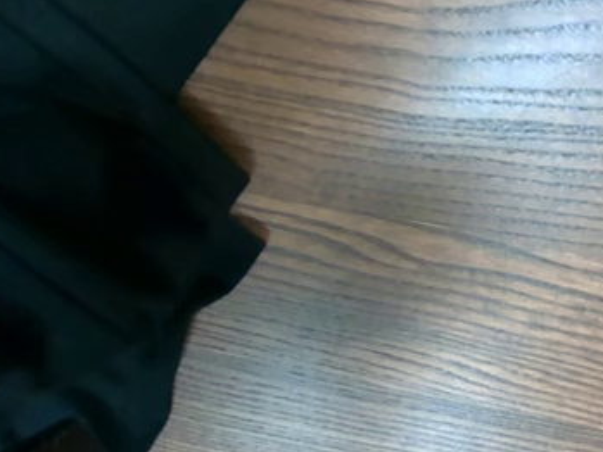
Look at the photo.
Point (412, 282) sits 22 cm from the camera.
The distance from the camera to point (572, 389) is 22 cm.
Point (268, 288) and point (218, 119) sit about 7 cm from each other.
